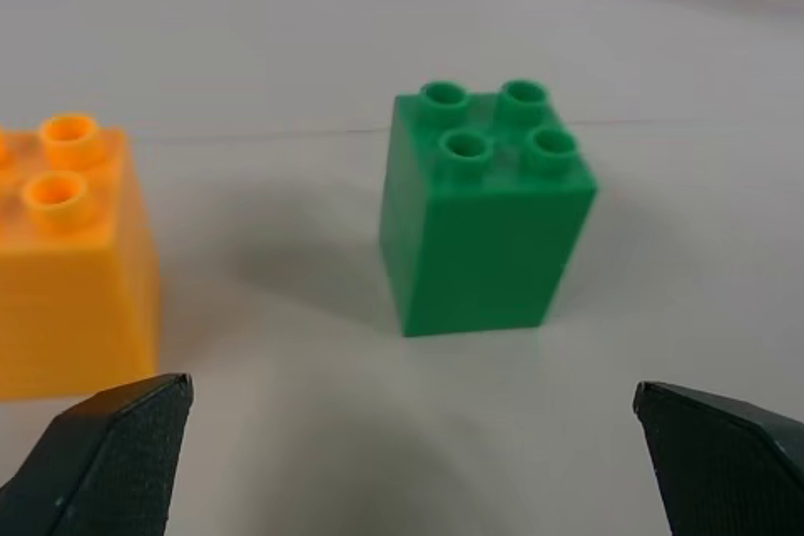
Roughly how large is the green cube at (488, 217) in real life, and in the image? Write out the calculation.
Actual size ~ 5.0 cm
Edge pixels: (488, 92), (488, 329)
Size in the image = 329 - 92 = 237 px
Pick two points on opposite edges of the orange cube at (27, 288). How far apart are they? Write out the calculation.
Actual size ~ 5.0 cm
Edge pixels: (20, 131), (33, 398)
Size in the image = sqrt((33 - 20)**2 + (398 - 131)**2) = 267 px
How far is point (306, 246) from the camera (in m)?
0.158
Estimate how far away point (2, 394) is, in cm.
12.7
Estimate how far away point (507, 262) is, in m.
0.133
